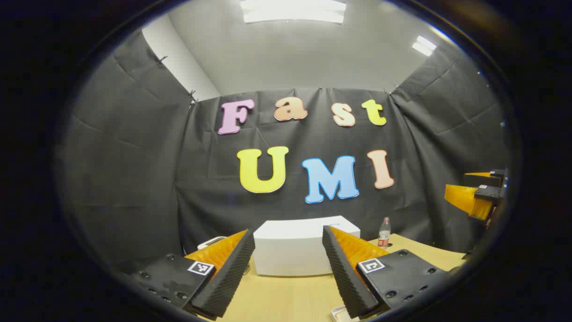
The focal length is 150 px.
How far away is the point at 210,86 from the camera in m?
2.224

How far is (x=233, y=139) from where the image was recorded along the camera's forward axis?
41.68 inches

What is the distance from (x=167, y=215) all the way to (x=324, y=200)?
1069 millimetres

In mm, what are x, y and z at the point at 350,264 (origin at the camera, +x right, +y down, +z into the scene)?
(42, 75, 67)

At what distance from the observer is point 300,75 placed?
7.489ft

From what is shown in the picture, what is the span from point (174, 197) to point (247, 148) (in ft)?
2.296

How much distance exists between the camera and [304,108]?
1119mm

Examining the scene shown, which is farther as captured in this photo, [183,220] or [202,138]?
[202,138]

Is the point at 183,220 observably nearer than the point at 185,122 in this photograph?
Yes

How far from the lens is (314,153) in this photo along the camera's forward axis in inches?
38.89

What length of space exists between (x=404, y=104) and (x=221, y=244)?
1.613m

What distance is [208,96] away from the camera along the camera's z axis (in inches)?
86.05

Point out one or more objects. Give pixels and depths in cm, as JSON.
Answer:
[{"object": "closed microwave", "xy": [294, 250], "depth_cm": 47.8}]

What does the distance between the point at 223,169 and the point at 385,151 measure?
1202 mm

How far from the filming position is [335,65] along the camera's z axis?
1933 millimetres

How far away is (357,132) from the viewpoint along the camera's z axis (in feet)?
3.368

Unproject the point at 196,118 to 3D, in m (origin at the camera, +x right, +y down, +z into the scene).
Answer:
(-0.800, -0.434, 1.118)
